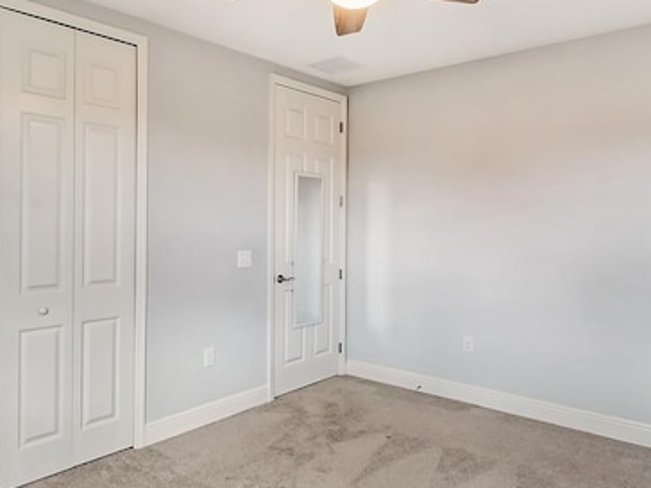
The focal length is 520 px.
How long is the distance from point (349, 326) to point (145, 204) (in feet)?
7.48

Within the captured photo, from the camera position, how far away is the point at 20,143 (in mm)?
2599

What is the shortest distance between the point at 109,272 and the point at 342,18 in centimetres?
191

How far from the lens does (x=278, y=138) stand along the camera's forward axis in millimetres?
4025

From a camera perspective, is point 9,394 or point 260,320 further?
point 260,320

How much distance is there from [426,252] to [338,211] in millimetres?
875

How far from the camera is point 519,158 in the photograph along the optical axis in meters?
3.76

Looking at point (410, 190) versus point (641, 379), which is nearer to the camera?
point (641, 379)

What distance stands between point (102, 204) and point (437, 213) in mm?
2486

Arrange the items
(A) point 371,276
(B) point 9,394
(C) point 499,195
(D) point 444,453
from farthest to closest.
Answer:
(A) point 371,276 > (C) point 499,195 > (D) point 444,453 > (B) point 9,394

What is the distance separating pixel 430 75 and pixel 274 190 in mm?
1562

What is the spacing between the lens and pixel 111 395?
3069mm

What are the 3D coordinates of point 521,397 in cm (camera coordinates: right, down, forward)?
(138, 108, 382)

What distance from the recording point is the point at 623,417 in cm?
342

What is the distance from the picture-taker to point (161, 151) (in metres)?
3.24

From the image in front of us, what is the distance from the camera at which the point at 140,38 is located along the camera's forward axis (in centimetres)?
309

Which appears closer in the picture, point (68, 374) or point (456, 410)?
point (68, 374)

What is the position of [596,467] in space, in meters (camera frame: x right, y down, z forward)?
(1.50, 1.24, 3.05)

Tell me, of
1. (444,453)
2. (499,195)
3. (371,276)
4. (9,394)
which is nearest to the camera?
(9,394)

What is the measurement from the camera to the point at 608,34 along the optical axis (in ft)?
11.0

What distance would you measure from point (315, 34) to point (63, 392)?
262 cm

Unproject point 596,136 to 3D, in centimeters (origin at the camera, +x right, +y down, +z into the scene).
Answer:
(176, -71, 344)

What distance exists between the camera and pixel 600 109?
3.42 m
